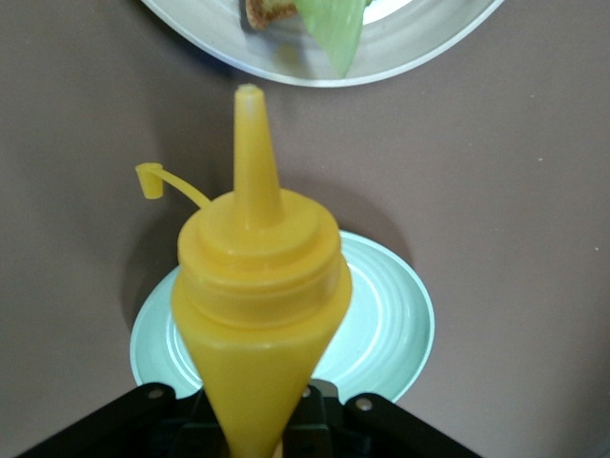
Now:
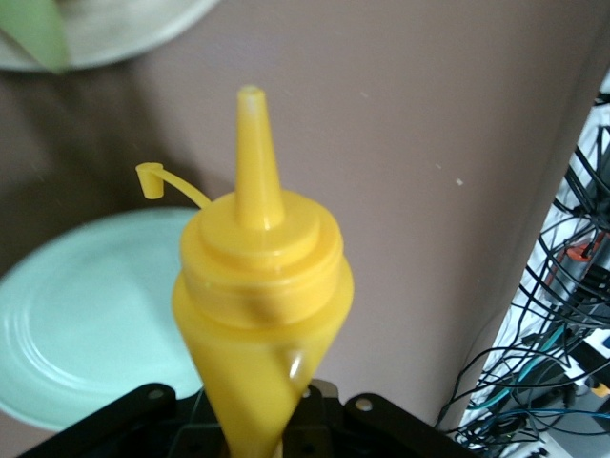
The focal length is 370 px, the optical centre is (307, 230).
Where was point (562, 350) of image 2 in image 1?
out of view
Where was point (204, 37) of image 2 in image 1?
[412, 80]
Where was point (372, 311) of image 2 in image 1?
[480, 393]
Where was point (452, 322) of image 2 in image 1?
[566, 437]
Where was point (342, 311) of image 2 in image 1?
moved
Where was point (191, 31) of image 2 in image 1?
[403, 73]
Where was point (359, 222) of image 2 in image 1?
[497, 290]
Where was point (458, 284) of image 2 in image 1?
[585, 392]
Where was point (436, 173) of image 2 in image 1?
[592, 256]
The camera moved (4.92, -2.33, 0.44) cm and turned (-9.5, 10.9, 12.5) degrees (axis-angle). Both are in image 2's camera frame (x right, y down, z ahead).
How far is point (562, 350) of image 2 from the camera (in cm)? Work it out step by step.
Same point in image 1: out of view, so can't triangulate
Depth ~ 64.0 cm
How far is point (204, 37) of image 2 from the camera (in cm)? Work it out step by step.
Same point in image 1: (412, 80)
Lens distortion: small
Corrected for the turn = (412, 80) rotated by (9.5, -10.9, -12.5) degrees = (302, -5)
Shift in x = 302 - 204 = 98 px
Pixels from centre = 302 - 307 = -5 px
Depth = (focal length * move right - pixels from centre * move ahead) / shift = (370 * 4.92 - (-5) * 0.44) / 98 = (1820.4 - (-2.2)) / 98 = 1822.6 / 98 = 18.6 cm
